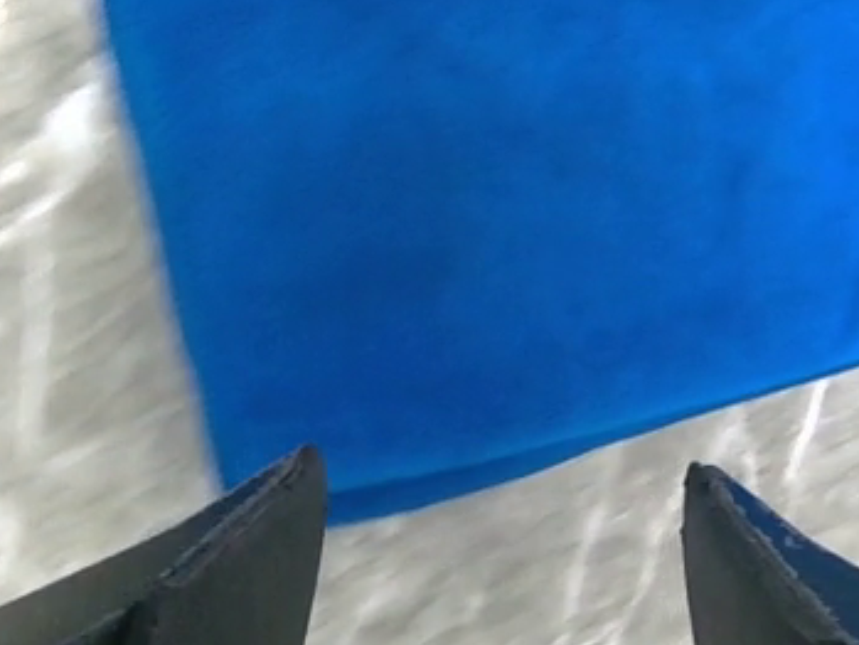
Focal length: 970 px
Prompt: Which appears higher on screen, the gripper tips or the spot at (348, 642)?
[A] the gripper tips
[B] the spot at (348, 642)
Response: [A] the gripper tips

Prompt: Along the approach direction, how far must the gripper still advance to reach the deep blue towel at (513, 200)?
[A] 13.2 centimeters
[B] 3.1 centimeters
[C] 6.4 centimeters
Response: [A] 13.2 centimeters

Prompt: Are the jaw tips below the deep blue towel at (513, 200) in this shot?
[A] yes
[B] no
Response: [A] yes

